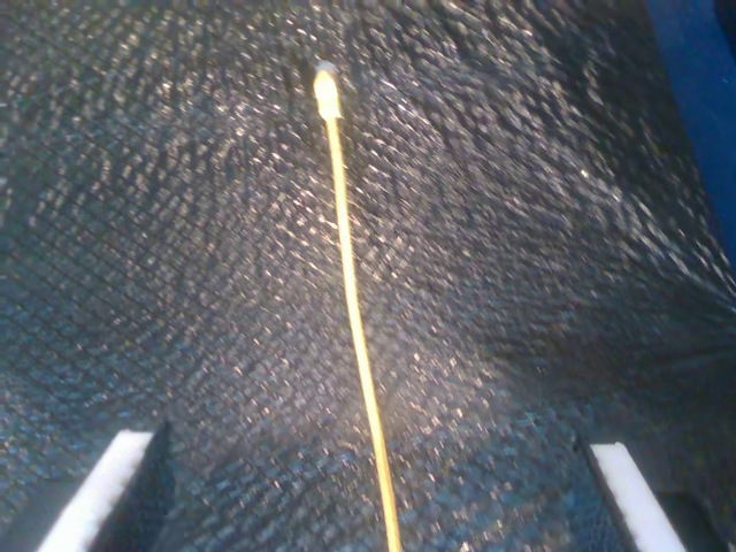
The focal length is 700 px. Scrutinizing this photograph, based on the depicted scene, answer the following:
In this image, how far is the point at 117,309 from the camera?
389 mm

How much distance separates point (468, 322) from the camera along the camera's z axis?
1.296 ft

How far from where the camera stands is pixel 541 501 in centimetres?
36.1

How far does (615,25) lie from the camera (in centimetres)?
46.2

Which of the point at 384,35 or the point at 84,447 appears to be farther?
the point at 384,35

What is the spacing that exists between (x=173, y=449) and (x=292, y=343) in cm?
8.2

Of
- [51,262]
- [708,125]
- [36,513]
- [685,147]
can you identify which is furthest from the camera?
[708,125]

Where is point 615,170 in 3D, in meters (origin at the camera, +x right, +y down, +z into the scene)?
(0.145, -0.063, 0.428)

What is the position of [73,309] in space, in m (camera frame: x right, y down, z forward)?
(-0.167, 0.020, 0.388)

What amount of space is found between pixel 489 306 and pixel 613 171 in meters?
0.117

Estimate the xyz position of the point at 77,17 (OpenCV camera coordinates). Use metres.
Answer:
(-0.186, -0.159, 0.440)

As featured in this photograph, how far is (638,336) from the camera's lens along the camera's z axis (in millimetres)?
396

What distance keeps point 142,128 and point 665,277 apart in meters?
0.320

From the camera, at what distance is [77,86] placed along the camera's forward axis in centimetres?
42.6

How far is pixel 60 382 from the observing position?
375mm

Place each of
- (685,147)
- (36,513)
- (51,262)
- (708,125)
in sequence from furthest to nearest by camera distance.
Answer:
(708,125) > (685,147) > (51,262) > (36,513)

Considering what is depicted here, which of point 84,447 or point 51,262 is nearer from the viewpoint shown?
point 84,447

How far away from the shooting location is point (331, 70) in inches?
17.23

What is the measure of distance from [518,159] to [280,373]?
19.2cm

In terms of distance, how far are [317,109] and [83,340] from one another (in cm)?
19.1

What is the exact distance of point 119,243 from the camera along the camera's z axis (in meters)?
0.400

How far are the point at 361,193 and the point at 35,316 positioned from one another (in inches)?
7.64

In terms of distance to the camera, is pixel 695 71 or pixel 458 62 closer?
pixel 458 62
